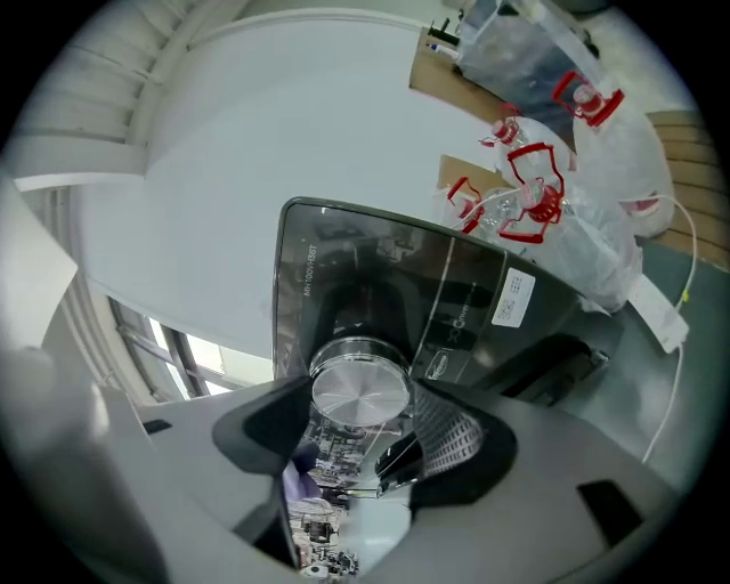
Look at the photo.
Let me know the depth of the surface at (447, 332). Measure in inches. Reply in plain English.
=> Its depth is about 3.9 inches.
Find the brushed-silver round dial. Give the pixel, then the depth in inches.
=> (361, 395), 3.5 inches
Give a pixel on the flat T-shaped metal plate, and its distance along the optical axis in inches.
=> I don't see the flat T-shaped metal plate anywhere in the frame.
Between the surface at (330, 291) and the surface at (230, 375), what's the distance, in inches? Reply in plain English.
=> Around 88.4 inches.
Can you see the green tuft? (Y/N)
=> N
